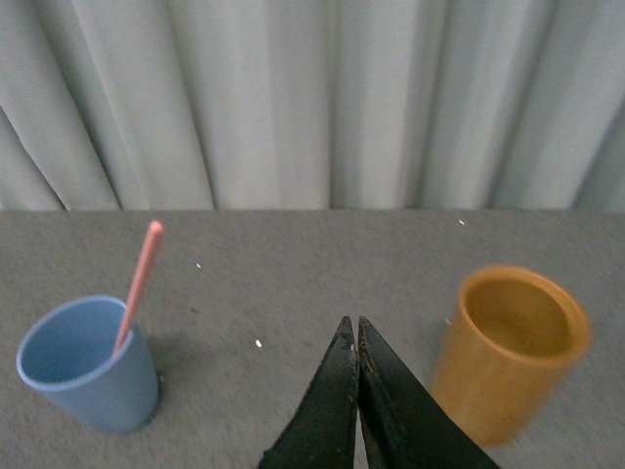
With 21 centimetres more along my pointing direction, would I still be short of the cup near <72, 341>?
no
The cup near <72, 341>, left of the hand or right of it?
From what I can see, left.
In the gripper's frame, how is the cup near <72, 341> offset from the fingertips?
Shift 20.1 centimetres to the left, 15.6 centimetres down and 14.9 centimetres forward.
